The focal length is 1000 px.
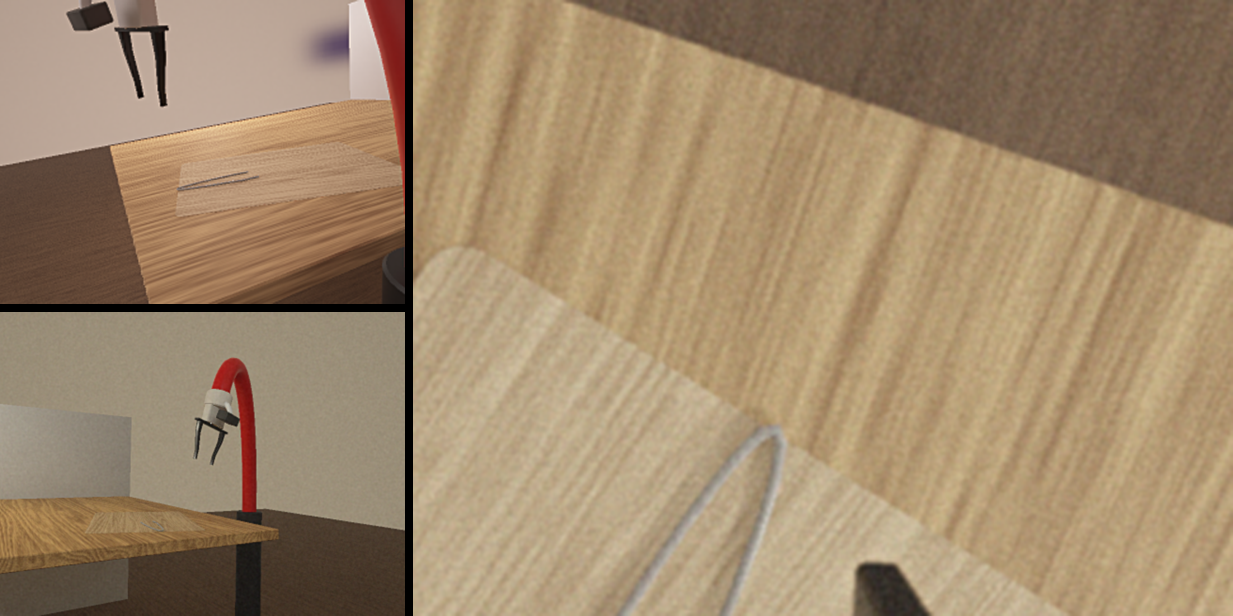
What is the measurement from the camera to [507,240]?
0.279 m

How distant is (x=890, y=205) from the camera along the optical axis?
31.8 centimetres

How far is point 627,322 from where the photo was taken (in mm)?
299

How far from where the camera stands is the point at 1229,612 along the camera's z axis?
420 mm

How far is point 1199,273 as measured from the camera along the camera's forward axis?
1.199 ft

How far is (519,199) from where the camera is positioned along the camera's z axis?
27.7 centimetres

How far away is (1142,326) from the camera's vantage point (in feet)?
1.195
